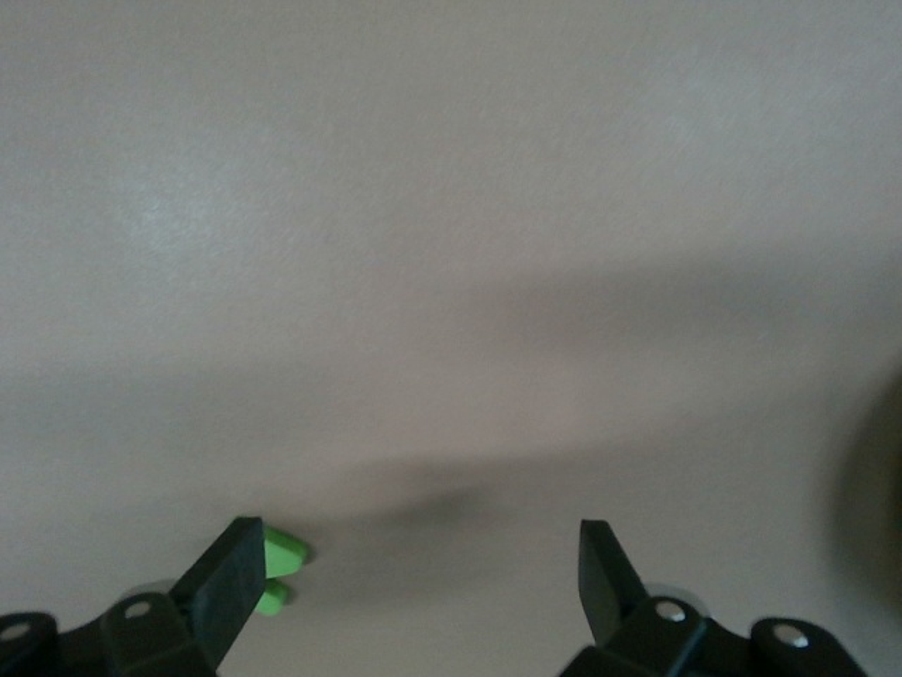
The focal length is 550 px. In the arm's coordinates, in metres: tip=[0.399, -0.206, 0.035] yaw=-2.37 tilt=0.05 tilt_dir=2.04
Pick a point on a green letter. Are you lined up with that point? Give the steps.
Green letter: pixel (278, 571)
Going straight down, the gripper lands at: (430, 491)
Gap right in the image ≈ -0.058 m
Gap up in the image ≈ -0.028 m
Image right, in the arm's axes = (cos(yaw), sin(yaw)) = (cos(-2.37), sin(-2.37)) = (-0.717, -0.697)
Image up, in the arm's axes = (-sin(yaw), cos(yaw)) = (0.697, -0.717)
Move = gap right × image right + gap up × image up = -0.058 × (-0.717, -0.697) + (-0.028) × (0.697, -0.717) = (0.022, 0.061) m
Target = tip + move = (0.399, -0.206) + (0.022, 0.061) = (0.421, -0.145) m
Length of the move = √(0.022² + 0.061²) = 0.065 m
Lined up (within 0.02 m)? 0.065 ≥ 0.02, so no
